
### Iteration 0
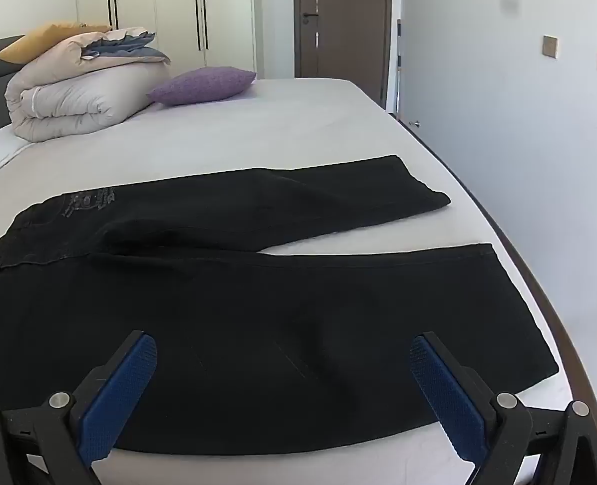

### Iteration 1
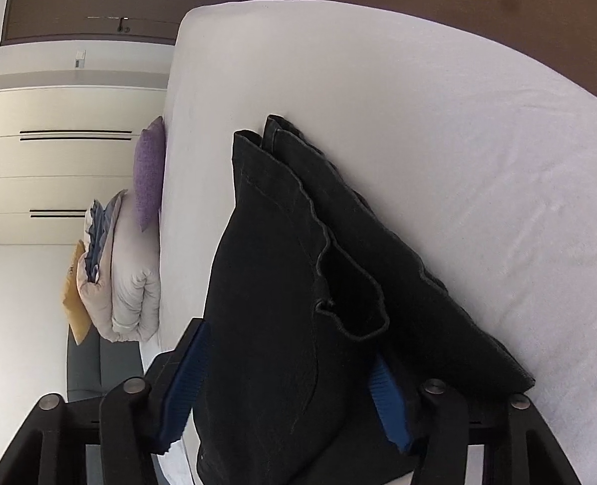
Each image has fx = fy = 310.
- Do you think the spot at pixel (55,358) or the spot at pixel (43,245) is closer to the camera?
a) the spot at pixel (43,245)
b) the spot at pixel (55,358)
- b
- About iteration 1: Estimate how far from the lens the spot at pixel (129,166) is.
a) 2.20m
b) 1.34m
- a
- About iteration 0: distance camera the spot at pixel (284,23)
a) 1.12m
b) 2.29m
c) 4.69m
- b
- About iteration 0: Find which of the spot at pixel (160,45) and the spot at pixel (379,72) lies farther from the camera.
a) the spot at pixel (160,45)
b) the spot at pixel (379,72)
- b
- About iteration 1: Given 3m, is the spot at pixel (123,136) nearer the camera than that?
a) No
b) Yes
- b
